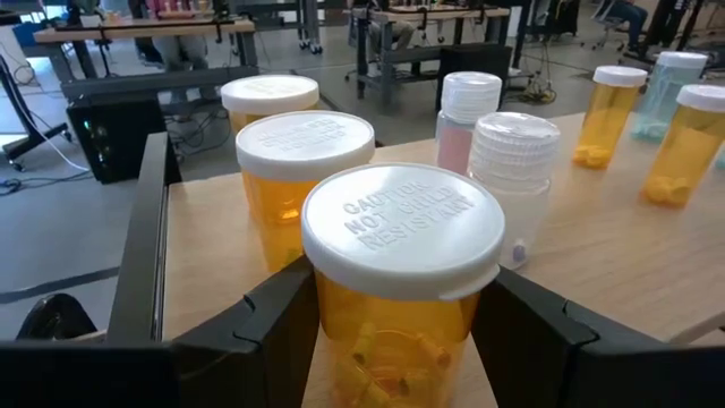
### If this scene were split into depth-ordered layers for compositing, would the layer for the white ribbed cap at 471,88 sit below the layer for the white embossed cap at 403,222?
yes

### Compared with the white embossed cap at 403,222, does the white ribbed cap at 471,88 have more room between it and the photo's top edge?
no

